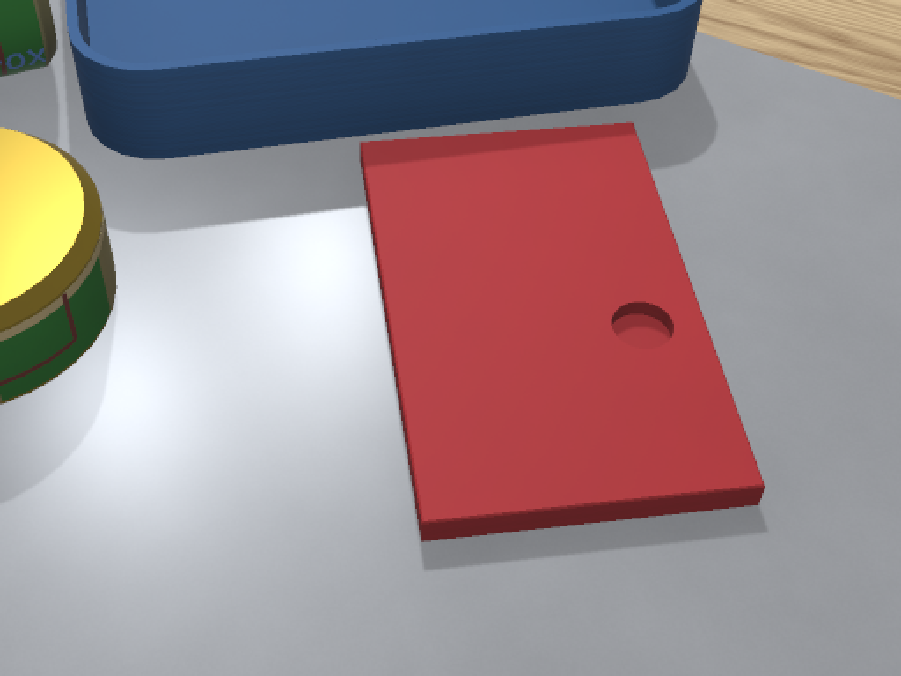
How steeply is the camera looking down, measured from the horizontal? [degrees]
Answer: 49 deg
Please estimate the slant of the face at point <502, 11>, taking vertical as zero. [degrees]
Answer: 90 deg
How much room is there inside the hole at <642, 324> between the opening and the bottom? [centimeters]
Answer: 0.5 centimeters
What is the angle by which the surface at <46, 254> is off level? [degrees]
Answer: 0 deg
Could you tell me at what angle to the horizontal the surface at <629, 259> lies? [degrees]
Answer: 0 deg
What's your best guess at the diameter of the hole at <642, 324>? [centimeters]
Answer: 1.8 centimeters
